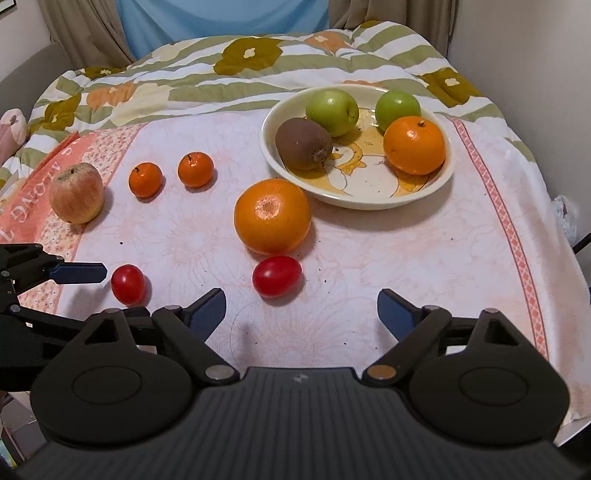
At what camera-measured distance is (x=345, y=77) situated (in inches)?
27.69

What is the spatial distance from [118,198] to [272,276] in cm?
21.8

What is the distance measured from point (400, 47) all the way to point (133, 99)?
38.83 inches

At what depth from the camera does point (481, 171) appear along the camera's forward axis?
0.260 metres

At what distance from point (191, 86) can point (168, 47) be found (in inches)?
20.83

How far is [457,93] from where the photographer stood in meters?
0.649

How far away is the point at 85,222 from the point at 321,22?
144.7cm

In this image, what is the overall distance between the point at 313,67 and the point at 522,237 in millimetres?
721

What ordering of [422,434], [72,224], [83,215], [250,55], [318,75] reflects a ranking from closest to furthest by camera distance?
[422,434]
[83,215]
[72,224]
[318,75]
[250,55]

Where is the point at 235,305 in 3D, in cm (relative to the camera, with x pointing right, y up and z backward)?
(-4.7, -5.6, -19.3)

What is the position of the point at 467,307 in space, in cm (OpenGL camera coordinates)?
(13.0, -6.1, -17.9)

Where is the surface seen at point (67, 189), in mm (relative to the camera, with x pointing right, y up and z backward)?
(-235, 40, -204)

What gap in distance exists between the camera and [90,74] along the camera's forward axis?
912 millimetres

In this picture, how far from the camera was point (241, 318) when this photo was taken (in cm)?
18.7

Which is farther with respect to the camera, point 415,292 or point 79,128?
point 79,128

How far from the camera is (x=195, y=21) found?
107.8 cm

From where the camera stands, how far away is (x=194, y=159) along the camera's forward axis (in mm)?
248

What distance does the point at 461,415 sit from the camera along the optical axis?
0.123 ft

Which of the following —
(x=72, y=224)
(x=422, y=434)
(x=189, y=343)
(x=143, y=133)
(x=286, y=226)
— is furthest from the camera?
(x=143, y=133)

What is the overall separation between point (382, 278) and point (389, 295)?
0.247 feet

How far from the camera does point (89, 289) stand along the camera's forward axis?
0.662ft

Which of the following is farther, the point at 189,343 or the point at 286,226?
the point at 286,226

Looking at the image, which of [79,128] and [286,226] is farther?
[79,128]
